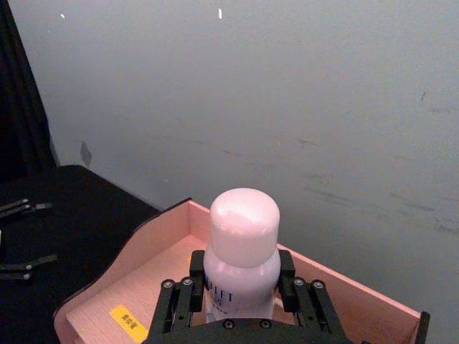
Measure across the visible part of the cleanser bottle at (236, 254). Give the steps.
Real size: about 3.8 cm
Opposite edges: (204, 255), (278, 254)
Size in pixels = sqrt((278 - 204)^2 + (255 - 254)^2) = 74 px
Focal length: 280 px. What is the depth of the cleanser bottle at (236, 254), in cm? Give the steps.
Depth = focal length * real size / size in pixels = 280 * 3.8 / 74 = 14.4 cm
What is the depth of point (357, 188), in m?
0.317
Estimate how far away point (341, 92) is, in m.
0.292
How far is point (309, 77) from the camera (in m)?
0.307
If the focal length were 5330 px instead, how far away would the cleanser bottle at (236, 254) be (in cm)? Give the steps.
Depth = focal length * real size / size in pixels = 5330 * 3.8 / 74 = 273.7 cm
